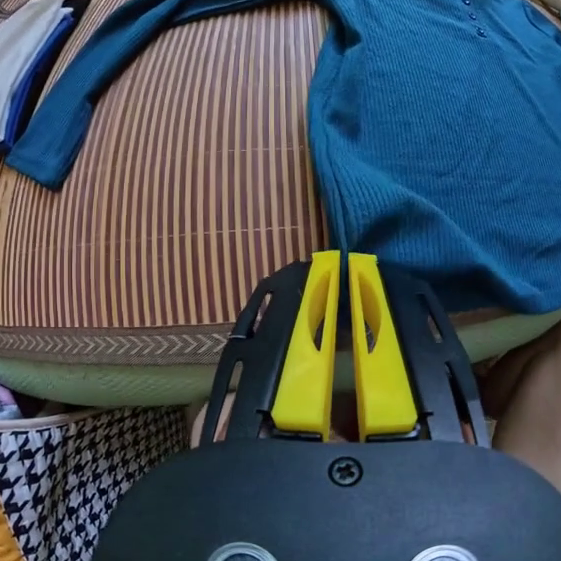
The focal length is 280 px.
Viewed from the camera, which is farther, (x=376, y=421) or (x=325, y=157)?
(x=325, y=157)

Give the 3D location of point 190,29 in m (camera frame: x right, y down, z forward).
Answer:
(-0.111, -0.258, 0.220)

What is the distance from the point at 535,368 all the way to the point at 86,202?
531 mm

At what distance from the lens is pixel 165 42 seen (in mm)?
219

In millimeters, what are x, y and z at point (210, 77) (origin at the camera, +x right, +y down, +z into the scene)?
(-73, -182, 216)

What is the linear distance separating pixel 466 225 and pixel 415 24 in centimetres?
26.4

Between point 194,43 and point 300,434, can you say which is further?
point 194,43

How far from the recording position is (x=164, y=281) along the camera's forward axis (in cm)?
21.2

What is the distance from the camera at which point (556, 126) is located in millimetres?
216

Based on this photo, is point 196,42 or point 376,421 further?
point 196,42

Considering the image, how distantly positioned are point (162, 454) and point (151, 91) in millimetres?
576

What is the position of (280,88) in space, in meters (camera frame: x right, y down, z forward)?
(-0.006, -0.169, 0.215)

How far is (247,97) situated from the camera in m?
0.216

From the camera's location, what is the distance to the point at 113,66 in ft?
0.673

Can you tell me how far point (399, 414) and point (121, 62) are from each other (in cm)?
34.8

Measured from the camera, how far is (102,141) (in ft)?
0.703

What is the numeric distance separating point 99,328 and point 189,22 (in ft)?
1.031

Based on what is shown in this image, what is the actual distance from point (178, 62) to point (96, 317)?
242mm

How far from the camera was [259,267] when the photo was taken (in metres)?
0.212

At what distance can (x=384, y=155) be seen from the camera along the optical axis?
0.683 feet

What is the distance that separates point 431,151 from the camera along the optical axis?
0.688ft
